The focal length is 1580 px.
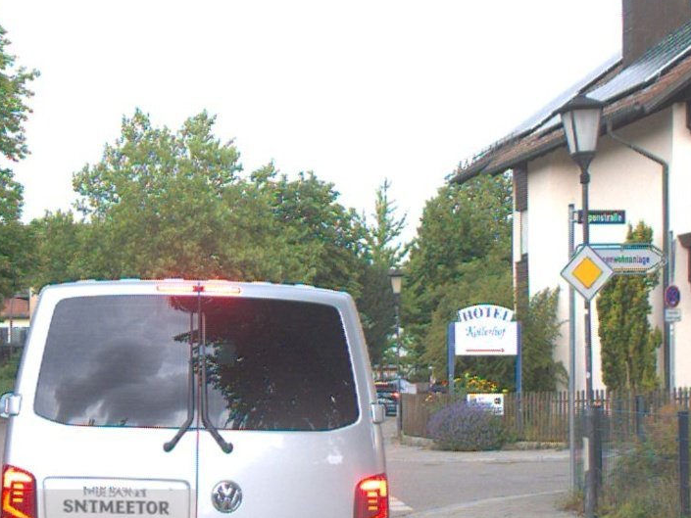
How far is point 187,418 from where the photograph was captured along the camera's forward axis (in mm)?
6885

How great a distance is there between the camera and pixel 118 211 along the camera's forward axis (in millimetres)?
79418

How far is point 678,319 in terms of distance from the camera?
30.6 m

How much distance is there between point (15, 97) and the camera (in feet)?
159

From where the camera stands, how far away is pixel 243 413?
694 centimetres

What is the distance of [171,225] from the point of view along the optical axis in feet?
256

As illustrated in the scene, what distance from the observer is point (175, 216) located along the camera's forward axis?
7710 cm

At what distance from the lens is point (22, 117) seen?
1938 inches

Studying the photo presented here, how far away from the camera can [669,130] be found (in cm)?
3605
